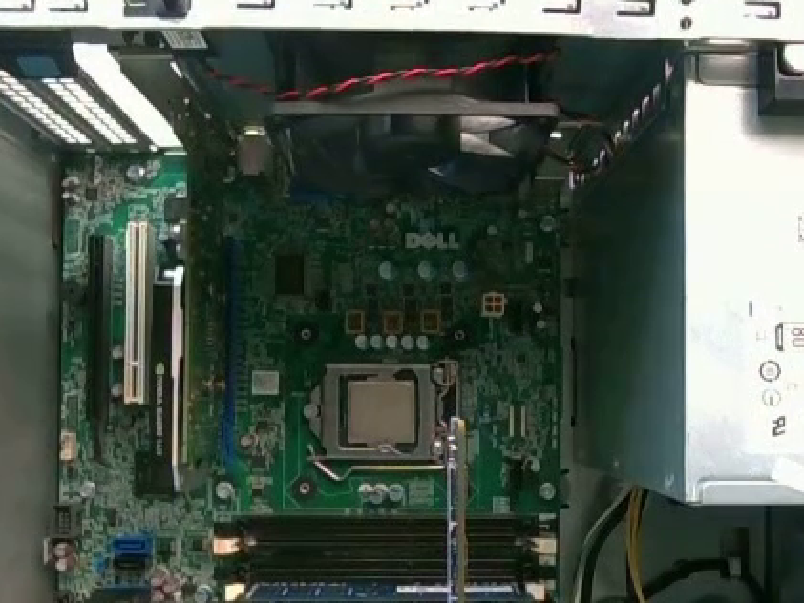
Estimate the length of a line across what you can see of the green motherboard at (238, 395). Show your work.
Physical span ≈ 24.4 cm
Edge pixels: (61, 390), (561, 406)
Span in the image = √((561 − 61)² + (406 − 390)²) = 500 px
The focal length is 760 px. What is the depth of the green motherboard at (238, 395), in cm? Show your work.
Depth = focal length × physical span ÷ span in the image = 760 × 24.4 ÷ 500 = 37.1 cm
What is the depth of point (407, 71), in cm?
22.3
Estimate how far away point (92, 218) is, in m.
0.368
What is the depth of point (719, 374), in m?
0.231
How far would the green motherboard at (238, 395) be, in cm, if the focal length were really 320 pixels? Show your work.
Depth = focal length × physical span ÷ span in the image = 320 × 24.4 ÷ 500 = 15.6 cm
